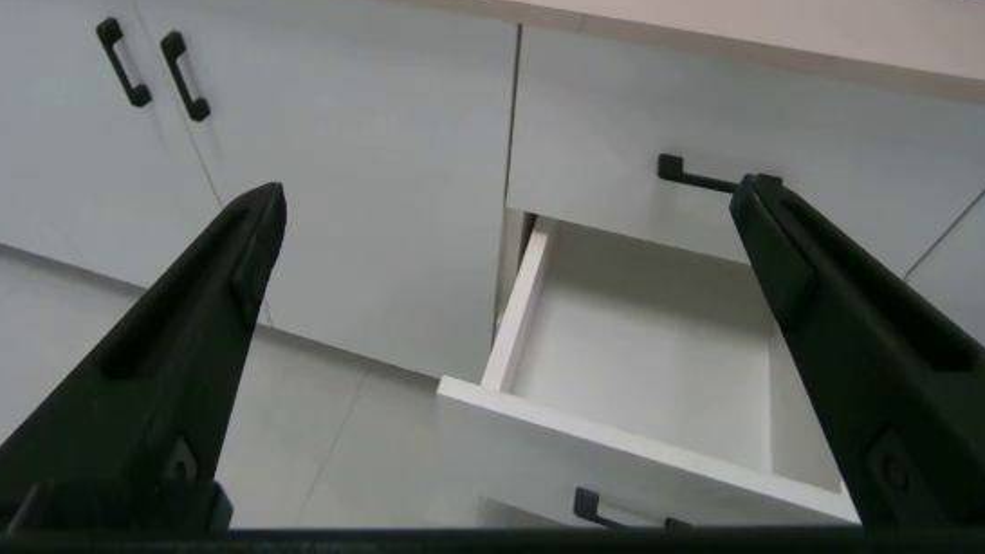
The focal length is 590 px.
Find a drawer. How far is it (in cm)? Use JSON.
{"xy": [888, 156], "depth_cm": 46.3}
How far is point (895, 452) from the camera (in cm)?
8.3
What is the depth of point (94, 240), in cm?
97.4
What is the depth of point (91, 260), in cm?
102.9
